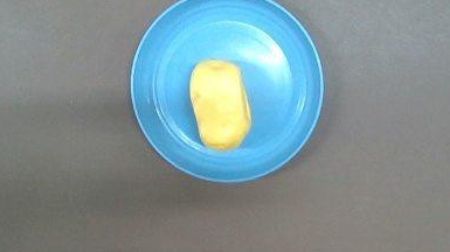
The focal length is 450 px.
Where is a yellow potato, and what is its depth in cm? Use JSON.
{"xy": [216, 85], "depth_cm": 43.5}
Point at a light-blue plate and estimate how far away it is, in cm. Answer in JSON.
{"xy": [237, 27], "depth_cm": 46.8}
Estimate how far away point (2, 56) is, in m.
0.492
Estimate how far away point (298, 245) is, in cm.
51.1
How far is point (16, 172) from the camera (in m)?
0.514
